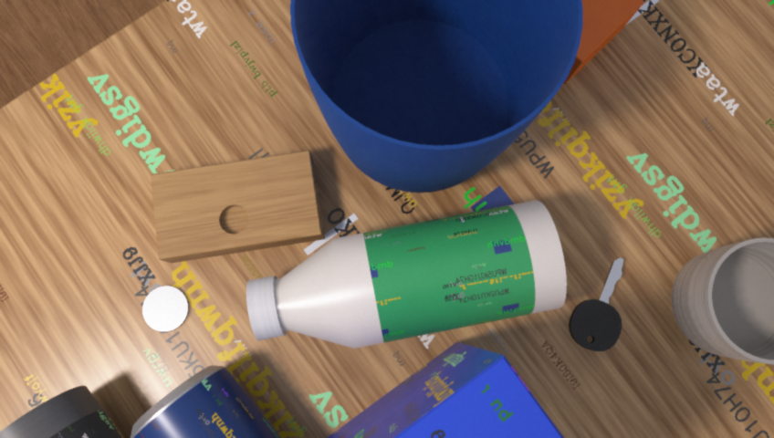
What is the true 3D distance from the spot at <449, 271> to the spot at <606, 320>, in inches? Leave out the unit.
4.1
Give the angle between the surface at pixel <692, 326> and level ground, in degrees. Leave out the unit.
87
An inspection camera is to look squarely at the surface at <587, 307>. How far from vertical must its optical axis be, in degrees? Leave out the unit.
0
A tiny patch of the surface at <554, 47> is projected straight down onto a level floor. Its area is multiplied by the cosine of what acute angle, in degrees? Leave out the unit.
88
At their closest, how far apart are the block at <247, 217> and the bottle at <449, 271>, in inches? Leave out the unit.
0.3
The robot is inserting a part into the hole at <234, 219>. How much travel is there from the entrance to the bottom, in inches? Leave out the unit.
0.2
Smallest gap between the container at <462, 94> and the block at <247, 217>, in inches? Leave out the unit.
0.6
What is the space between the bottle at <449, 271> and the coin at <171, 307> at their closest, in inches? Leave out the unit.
1.6
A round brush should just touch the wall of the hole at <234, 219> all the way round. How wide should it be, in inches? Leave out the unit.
0.6
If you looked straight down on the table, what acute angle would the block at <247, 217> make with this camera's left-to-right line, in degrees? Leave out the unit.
9
